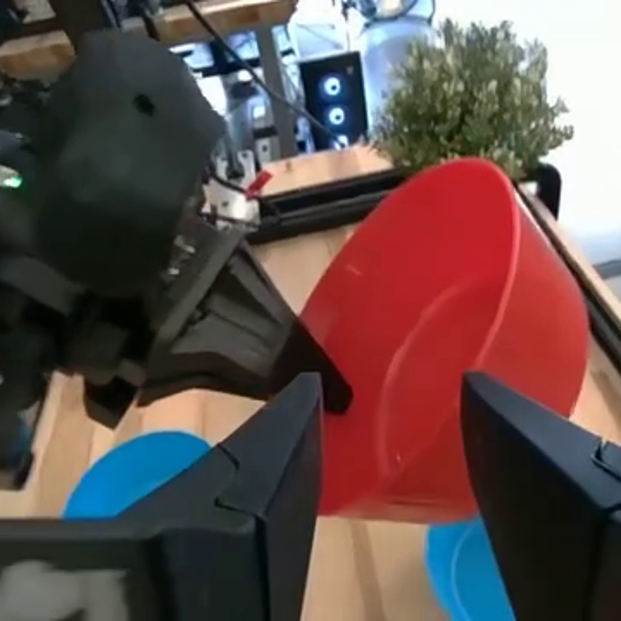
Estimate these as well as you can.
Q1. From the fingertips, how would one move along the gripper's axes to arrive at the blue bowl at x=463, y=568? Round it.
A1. Head 2 inches right, 9 inches down and 7 inches forward.

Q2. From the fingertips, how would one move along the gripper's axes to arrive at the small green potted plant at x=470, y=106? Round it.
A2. Head 3 inches right, 2 inches up and 16 inches forward.

